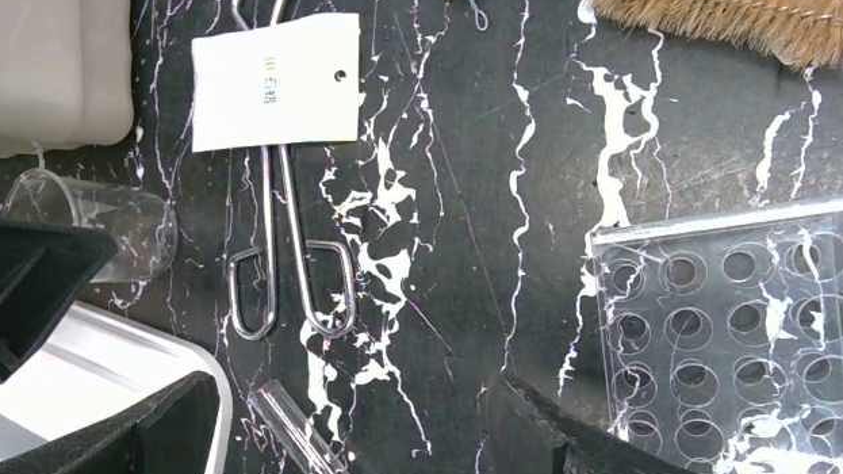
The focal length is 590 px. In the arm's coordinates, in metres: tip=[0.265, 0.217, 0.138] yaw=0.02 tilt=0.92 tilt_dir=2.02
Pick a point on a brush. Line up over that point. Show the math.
Brush: pixel (809, 25)
Where the gripper would land: (491, 341)
Offset right in the picture ≈ 0.109 m
Offset up in the picture ≈ 0.109 m
Picture right, in the arm's axes = (cos(yaw), sin(yaw)) = (cos(0.02), sin(0.02)) = (1.000, 0.020)
Picture up, in the arm's axes = (-sin(yaw), cos(yaw)) = (-0.020, 1.000)
Move = offset right · picture right + offset up · picture up = 0.109 · (1.000, 0.020) + 0.109 · (-0.020, 1.000) = (0.107, 0.111) m
New position = tip + move = (0.265, 0.217) + (0.107, 0.111) = (0.372, 0.328) m
Distance to move = √(0.107² + 0.111²) = 0.154 m
Lined up before moving (within 0.02 m)? 0.154 ≥ 0.02, so no
